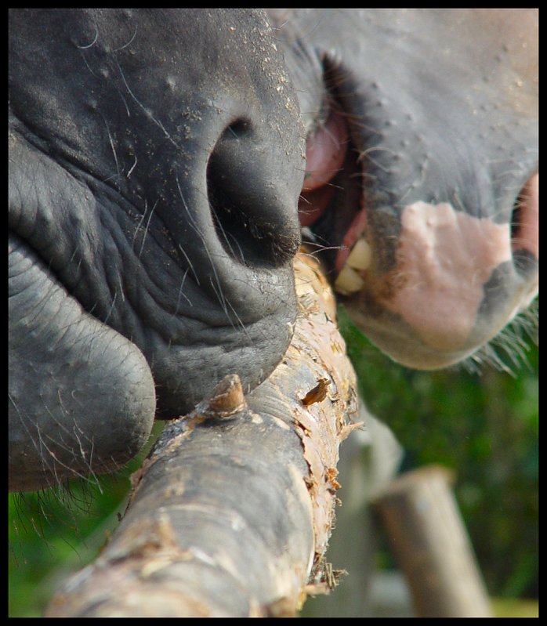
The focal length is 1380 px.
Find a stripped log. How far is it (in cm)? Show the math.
Pixel: (234, 492)
Endpoints: (143, 614), (344, 345)
Size in pixels = √((344 - 143)² + (614 - 345)²) = 336 px
True size ≈ 18.0 cm
Depth = focal length × true size / size in pixels = 1380 × 18.0 / 336 = 73.9 cm
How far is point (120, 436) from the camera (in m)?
0.812
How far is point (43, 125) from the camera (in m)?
0.811
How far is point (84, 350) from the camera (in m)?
0.791
